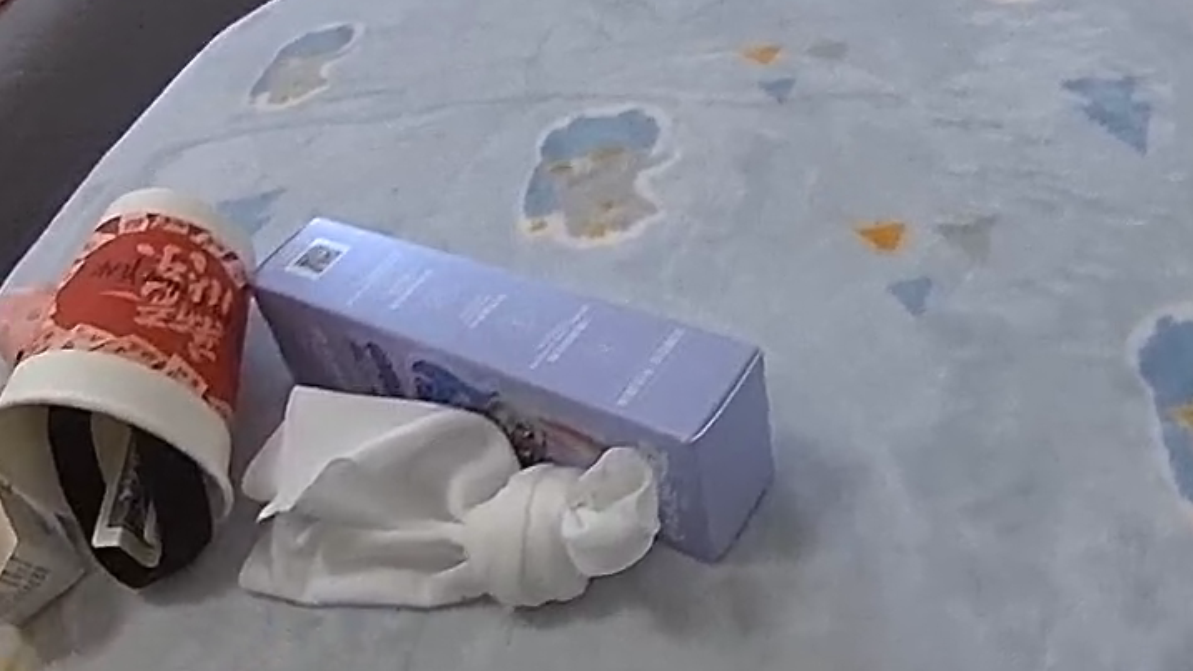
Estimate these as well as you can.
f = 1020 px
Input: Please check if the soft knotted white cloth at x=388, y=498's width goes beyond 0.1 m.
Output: no
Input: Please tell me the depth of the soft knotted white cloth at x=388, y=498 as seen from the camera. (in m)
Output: 0.234 m
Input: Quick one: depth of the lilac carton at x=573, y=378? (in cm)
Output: 22.6 cm
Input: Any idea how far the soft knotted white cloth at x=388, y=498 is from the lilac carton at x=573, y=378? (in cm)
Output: 5.3 cm
